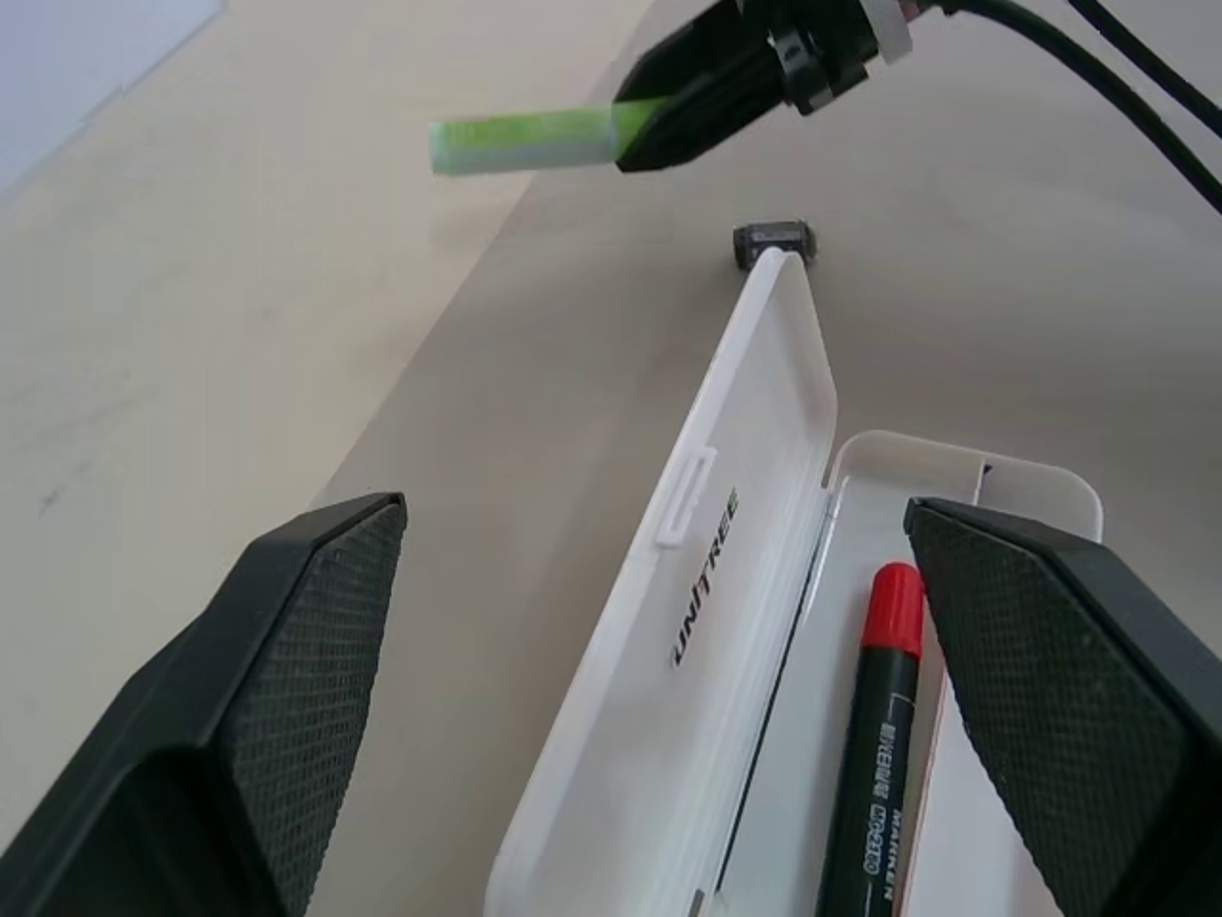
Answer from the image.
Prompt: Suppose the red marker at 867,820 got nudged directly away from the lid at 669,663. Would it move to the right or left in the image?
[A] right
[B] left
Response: A

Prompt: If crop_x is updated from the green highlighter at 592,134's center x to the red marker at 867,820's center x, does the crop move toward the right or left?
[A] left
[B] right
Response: B

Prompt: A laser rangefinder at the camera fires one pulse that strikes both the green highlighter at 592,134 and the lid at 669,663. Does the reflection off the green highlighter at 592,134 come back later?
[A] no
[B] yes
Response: B

